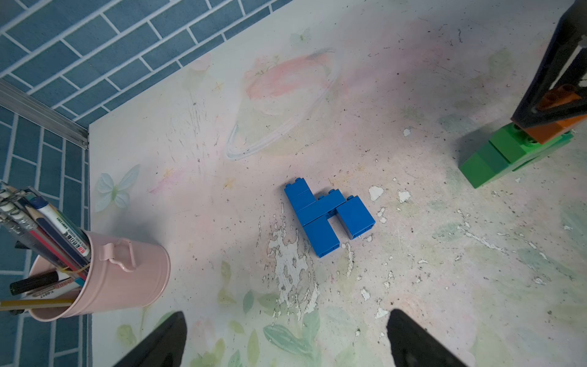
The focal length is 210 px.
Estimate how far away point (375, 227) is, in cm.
27.1
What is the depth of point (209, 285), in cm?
30.2
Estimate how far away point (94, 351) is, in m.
0.316
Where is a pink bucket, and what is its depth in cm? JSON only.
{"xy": [129, 272], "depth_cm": 25.6}
